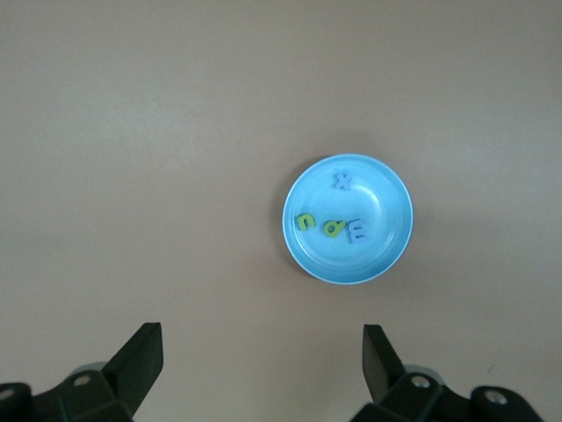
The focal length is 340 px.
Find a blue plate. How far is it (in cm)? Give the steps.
Pixel: (348, 213)
Opposite edges: (283, 219), (412, 219)
Span in the image = 412 - 283 = 129 px
Actual span ≈ 19.7 cm
Depth = focal length * actual span / span in the image = 340 * 19.7 / 129 = 51.9 cm
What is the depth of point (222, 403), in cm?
57.2
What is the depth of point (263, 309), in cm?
55.5
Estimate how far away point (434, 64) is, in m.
0.521
